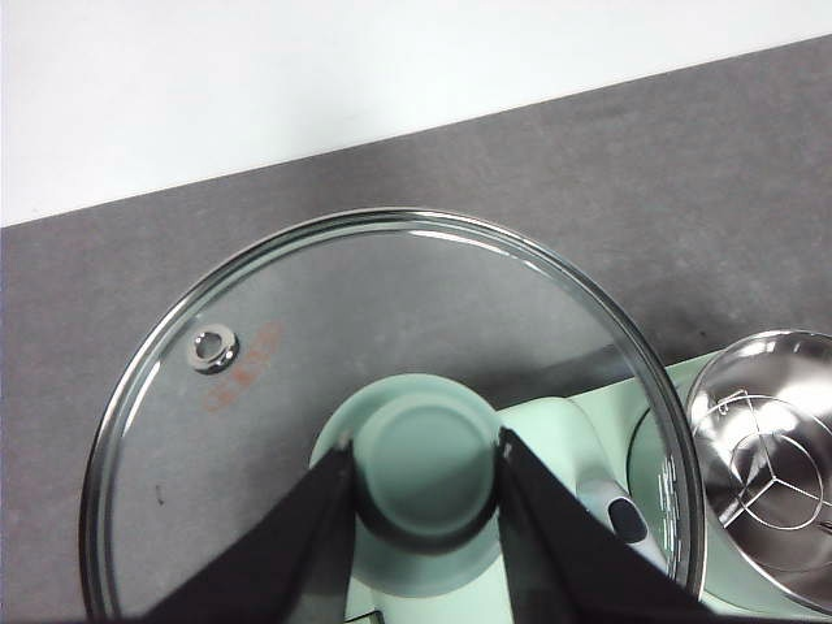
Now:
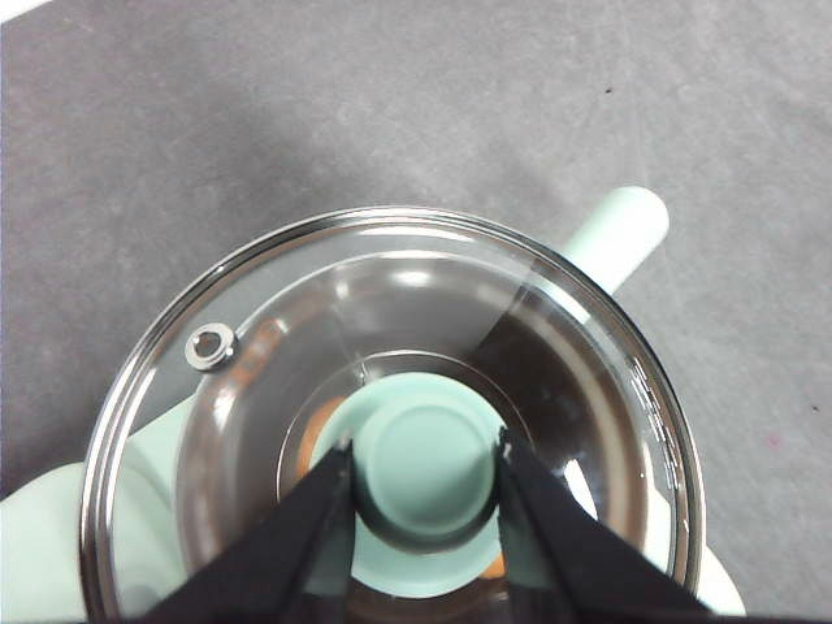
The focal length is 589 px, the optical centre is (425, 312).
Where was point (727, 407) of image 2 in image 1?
out of view
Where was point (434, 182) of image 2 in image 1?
[764, 295]
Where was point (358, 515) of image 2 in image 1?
moved
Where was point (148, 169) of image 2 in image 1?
[564, 233]
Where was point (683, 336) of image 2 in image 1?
out of view
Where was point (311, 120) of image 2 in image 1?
[679, 228]
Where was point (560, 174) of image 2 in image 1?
out of view
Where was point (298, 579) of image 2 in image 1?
on the gripper
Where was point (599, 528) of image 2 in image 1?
on the gripper
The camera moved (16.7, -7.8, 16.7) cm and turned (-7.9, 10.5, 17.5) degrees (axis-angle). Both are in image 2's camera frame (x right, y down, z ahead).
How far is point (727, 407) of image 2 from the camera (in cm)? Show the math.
Match in image 1: out of view, so can't triangulate
Depth by eye ~ 36.1 cm
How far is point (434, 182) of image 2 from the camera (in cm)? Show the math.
Match in image 1: (764, 295)
Lens distortion: small
With the camera's turn undone = (764, 295) rotated by (7.9, -10.5, -17.5) degrees = (609, 138)
Shift in x = 609 - 434 = 175 px
Pixels from centre = 609 - 425 = 184 px
Depth = (focal length * move right - pixels from centre * move ahead) / shift = (589 * 16.7 - 184 * 16.7) / 175 = (9836.3 - 3072.8) / 175 = 6763.5 / 175 = 38.6 cm
